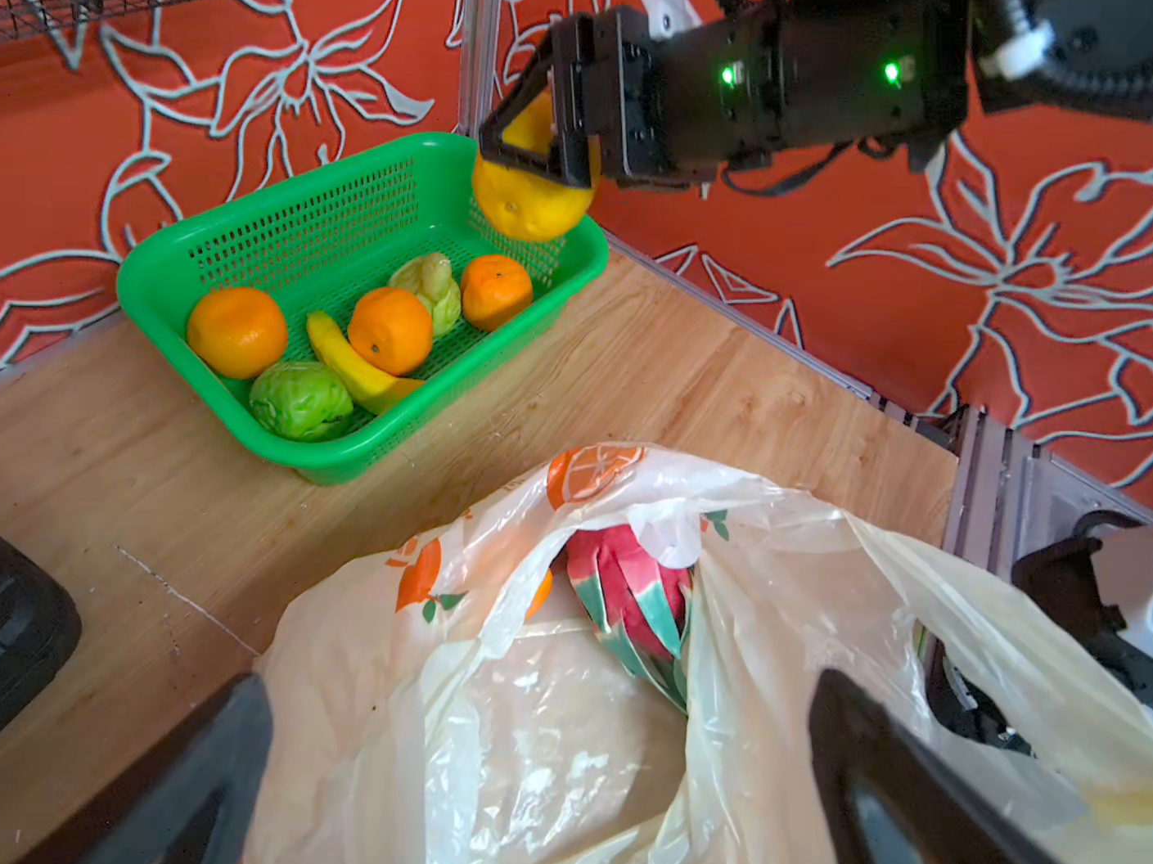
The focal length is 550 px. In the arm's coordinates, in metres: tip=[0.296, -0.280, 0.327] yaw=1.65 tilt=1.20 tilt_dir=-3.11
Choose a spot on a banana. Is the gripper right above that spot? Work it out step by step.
Banana: pixel (379, 389)
Where the gripper would land: (459, 850)
Error right in the image ≈ -0.094 m
Error up in the image ≈ 0.285 m
Image right, in the arm's axes = (cos(yaw), sin(yaw)) = (cos(1.65), sin(1.65)) = (-0.079, 0.997)
Image up, in the arm's axes = (-sin(yaw), cos(yaw)) = (-0.997, -0.079)
Move = error right * image right + error up * image up = -0.094 * (-0.079, 0.997) + 0.285 * (-0.997, -0.079) = (-0.277, -0.116) m
Target = tip + move = (0.296, -0.280) + (-0.277, -0.116) = (0.019, -0.396) m
Length of the move = sqrt((-0.277)^2 + (-0.116)^2) = 0.300 m
Lined up (within 0.02 m)? 0.300 >= 0.02, so no
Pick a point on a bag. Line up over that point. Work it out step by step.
Bag: pixel (553, 807)
Where the gripper would land: (459, 850)
Error right in the image ≈ 0.057 m
Error up in the image ≈ 0.020 m
Image right, in the arm's axes = (cos(yaw), sin(yaw)) = (cos(1.65), sin(1.65)) = (-0.079, 0.997)
Image up, in the arm's axes = (-sin(yaw), cos(yaw)) = (-0.997, -0.079)
Move = error right * image right + error up * image up = 0.057 * (-0.079, 0.997) + 0.020 * (-0.997, -0.079) = (-0.024, 0.055) m
Target = tip + move = (0.296, -0.280) + (-0.024, 0.055) = (0.272, -0.225) m
Length of the move = sqrt((-0.024)^2 + 0.055^2) = 0.060 m
Already lined up (within 0.02 m)? 0.060 >= 0.02, so no
